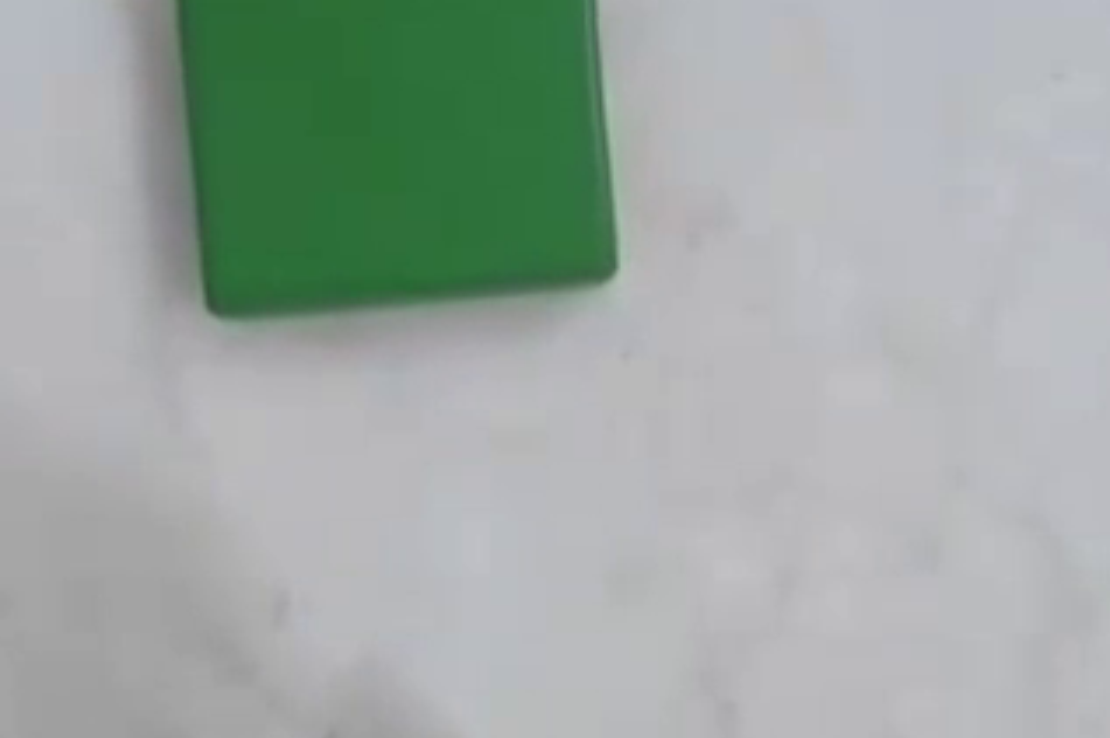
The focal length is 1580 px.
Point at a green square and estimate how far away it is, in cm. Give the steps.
Position in the image: (390, 92)
Edges: (183, 111), (601, 71)
Apparent span = √((601 − 183)² + (111 − 71)²) = 420 px
True span ≈ 3.5 cm
Depth = focal length × true span ÷ apparent span = 1580 × 3.5 ÷ 420 = 13.2 cm
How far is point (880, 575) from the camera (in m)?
0.142
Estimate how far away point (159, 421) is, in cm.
14.4
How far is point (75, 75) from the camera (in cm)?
14.4
